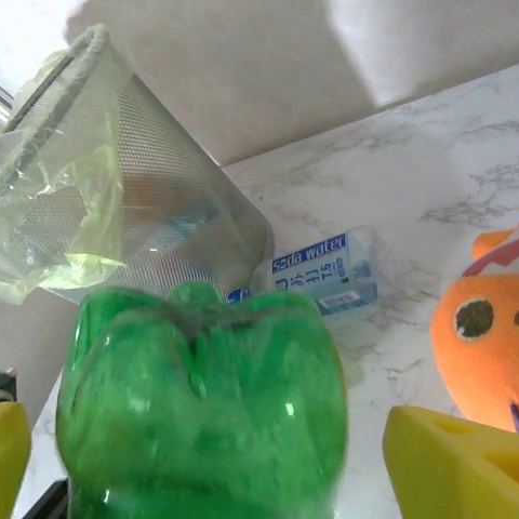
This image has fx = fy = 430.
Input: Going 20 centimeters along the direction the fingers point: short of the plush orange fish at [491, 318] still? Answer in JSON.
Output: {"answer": false}
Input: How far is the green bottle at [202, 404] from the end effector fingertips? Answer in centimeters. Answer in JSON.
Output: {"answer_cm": 1.4}
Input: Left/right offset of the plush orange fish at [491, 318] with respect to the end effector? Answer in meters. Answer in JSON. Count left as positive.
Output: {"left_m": -0.145}
